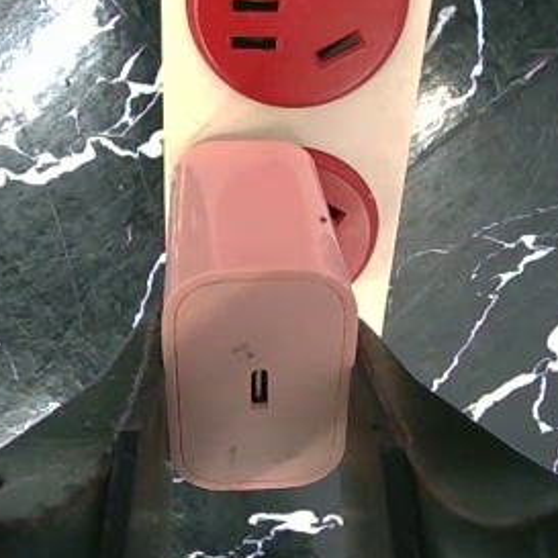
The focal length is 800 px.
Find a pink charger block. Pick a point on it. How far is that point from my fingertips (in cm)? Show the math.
Where the fingertips would meet: pixel (260, 334), depth ≈ 14.9 cm
Pink charger block: pixel (258, 317), depth ≈ 11.5 cm
Forward = object depth − fingertip depth = 11.5 − 14.9 = -3.4 cm
Right of the fingertips ≈ 0.0 cm
Down from the fingertips ≈ -0.7 cm
Distance = √(forward² + right² + down²) = √((-3.4)² + 0.0² + (-0.7)²) = 3.5 cm
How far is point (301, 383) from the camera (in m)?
0.122
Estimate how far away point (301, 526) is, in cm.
24.6
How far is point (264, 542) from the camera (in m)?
0.249
